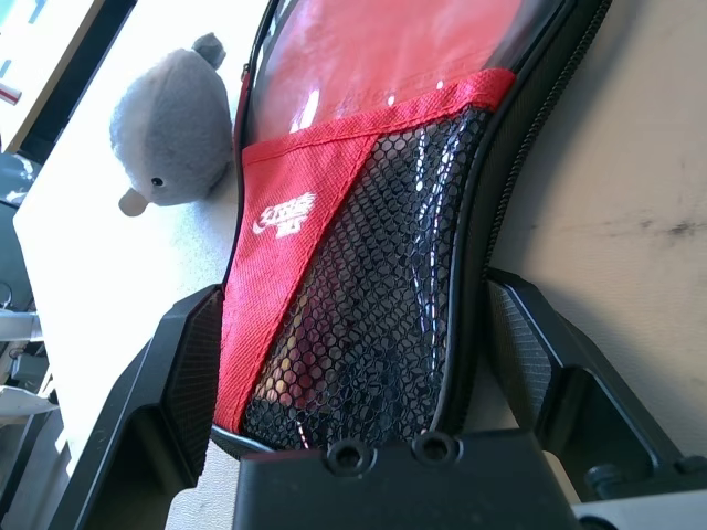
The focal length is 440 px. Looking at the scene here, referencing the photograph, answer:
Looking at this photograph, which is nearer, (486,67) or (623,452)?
(623,452)

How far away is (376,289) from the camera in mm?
129

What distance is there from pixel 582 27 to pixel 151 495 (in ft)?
0.537

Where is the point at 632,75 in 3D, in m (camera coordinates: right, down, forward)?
(0.085, -0.056, 0.129)

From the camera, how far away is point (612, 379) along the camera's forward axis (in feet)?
0.256

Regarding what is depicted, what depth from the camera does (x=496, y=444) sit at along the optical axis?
0.062m

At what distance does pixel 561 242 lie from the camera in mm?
127

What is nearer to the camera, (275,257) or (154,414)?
(154,414)

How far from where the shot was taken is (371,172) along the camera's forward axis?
0.151 m

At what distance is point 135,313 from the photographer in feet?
0.866

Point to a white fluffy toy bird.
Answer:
(172, 127)

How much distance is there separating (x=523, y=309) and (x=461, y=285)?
17 millimetres

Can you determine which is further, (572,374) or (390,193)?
(390,193)

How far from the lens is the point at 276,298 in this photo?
0.511 feet

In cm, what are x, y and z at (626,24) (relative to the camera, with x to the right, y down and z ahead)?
(8.8, -7.5, 13.5)

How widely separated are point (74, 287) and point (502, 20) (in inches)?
13.60

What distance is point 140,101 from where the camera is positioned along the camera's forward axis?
0.208 m

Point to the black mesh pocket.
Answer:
[376,298]

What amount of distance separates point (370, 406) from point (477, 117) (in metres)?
0.087
